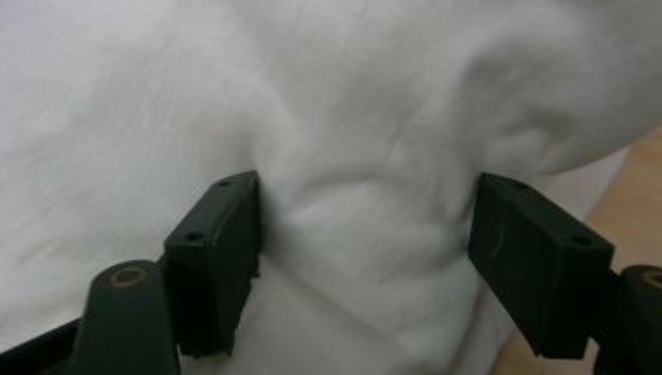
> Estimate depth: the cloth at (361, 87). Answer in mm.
About 99 millimeters.
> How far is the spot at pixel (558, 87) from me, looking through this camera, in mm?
About 88 millimeters.
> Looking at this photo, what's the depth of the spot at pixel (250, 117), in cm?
About 11.9 centimeters.
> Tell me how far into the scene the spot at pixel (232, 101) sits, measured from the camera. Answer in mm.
About 124 millimeters.
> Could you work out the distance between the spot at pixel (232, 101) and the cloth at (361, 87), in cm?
About 4.7 centimeters.
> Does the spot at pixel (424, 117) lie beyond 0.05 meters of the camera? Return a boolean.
True
